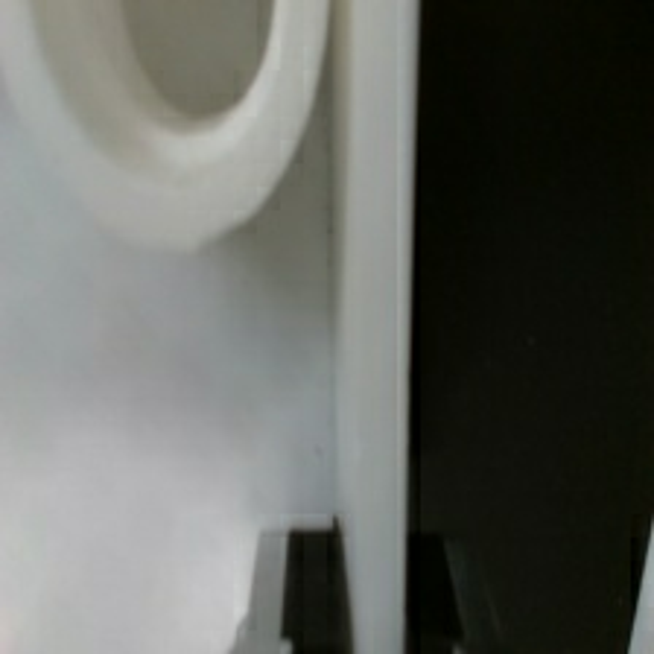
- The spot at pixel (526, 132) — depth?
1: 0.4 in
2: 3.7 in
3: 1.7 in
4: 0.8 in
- 2: 3.7 in
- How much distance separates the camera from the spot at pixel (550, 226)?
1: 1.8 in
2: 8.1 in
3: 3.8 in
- 3: 3.8 in
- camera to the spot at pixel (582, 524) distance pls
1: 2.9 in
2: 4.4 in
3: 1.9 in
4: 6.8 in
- 2: 4.4 in
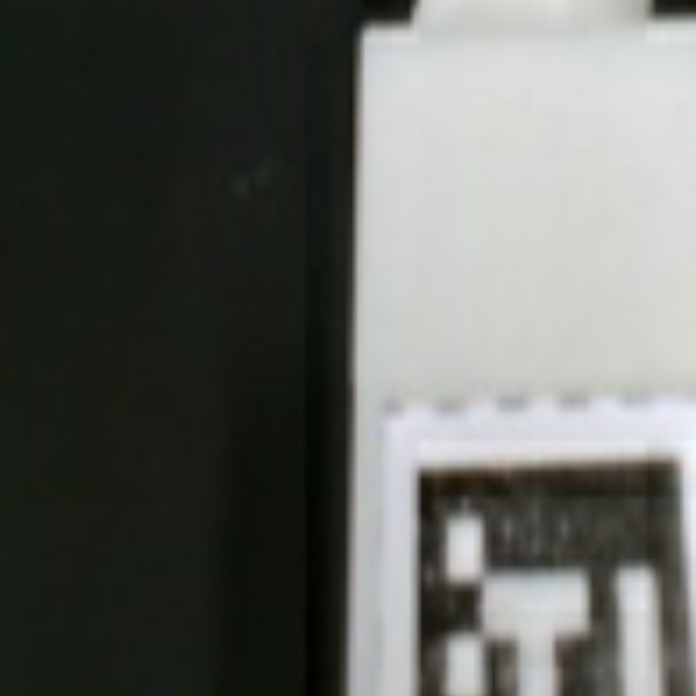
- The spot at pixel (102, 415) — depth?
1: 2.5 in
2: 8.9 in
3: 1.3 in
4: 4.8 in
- 4: 4.8 in
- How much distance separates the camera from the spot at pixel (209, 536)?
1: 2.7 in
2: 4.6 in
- 2: 4.6 in
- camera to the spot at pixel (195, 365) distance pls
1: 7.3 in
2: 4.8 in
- 2: 4.8 in
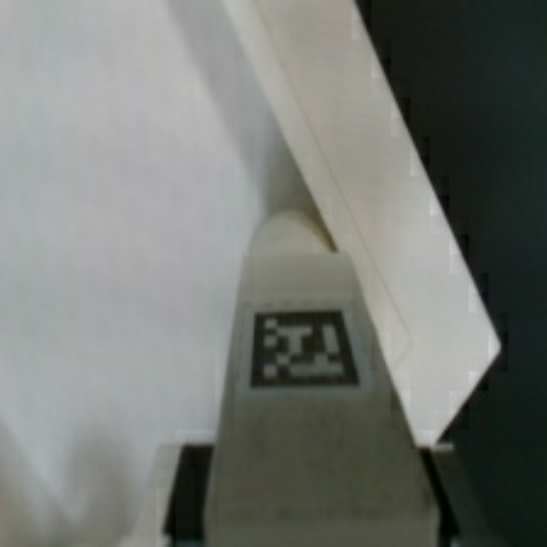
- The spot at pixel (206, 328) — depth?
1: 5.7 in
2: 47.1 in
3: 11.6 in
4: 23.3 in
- 1: 5.7 in
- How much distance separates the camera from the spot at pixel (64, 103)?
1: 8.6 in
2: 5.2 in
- 2: 5.2 in
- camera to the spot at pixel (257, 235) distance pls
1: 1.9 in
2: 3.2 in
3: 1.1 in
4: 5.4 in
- 4: 5.4 in
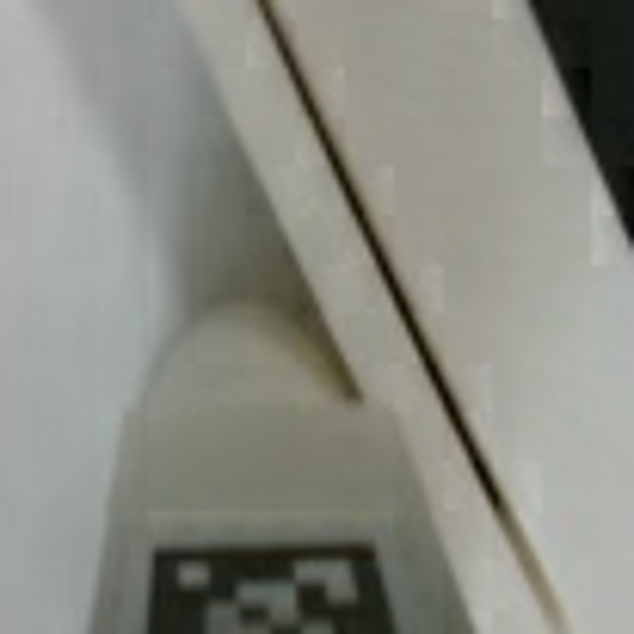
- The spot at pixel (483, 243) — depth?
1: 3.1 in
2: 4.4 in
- 2: 4.4 in
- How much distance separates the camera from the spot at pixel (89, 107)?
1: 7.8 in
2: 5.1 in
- 2: 5.1 in
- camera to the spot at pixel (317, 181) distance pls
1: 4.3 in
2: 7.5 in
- 1: 4.3 in
